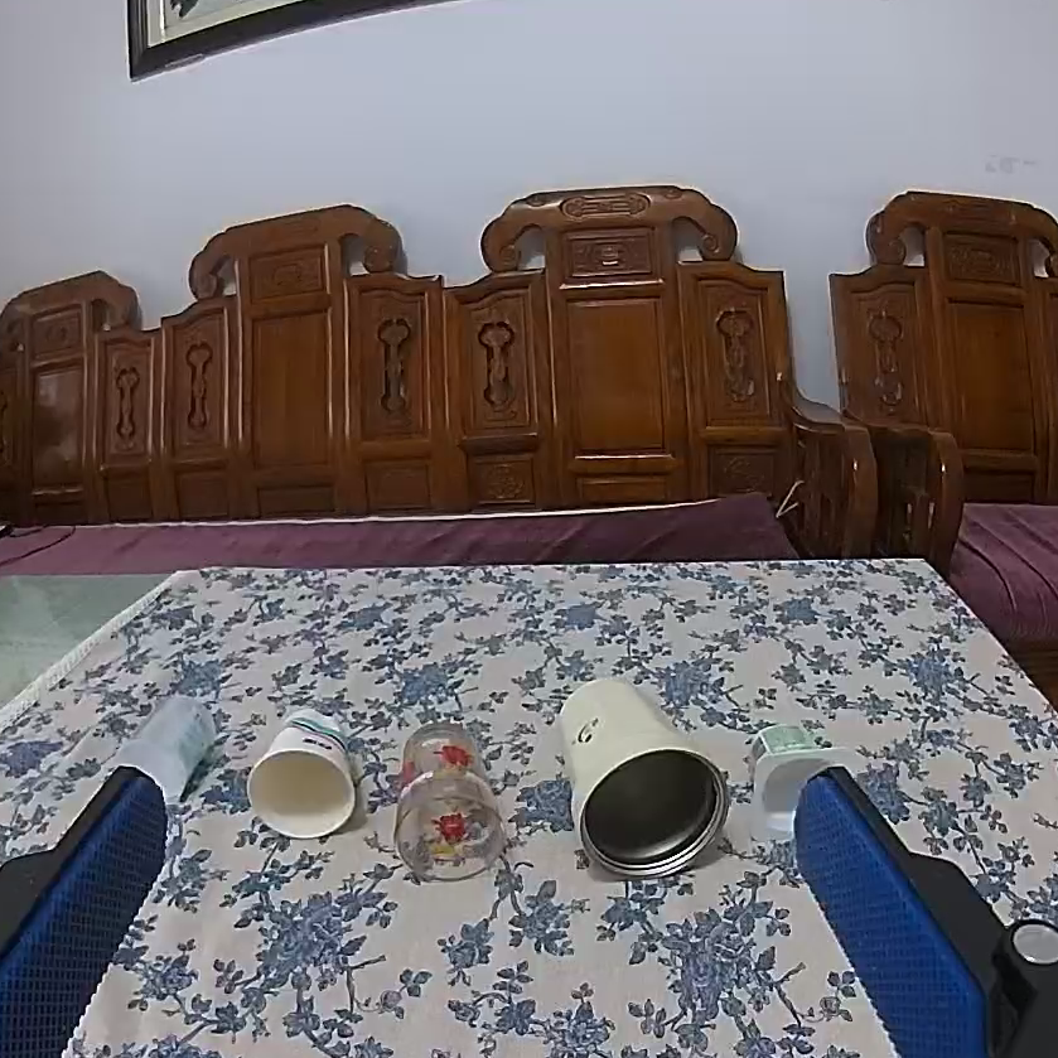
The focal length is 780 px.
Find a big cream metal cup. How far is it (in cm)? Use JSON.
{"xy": [648, 801], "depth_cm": 46.4}
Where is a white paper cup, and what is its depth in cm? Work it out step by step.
Location: (298, 790)
Edges: (266, 750), (354, 810)
Apparent size = √((354 - 266)² + (810 - 750)²) = 107 px
Actual size ≈ 7.2 cm
Depth = focal length × actual size / apparent size = 780 × 7.2 / 107 = 52.5 cm
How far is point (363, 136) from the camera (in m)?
1.528
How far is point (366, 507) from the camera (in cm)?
165.5
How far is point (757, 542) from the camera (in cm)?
126.9
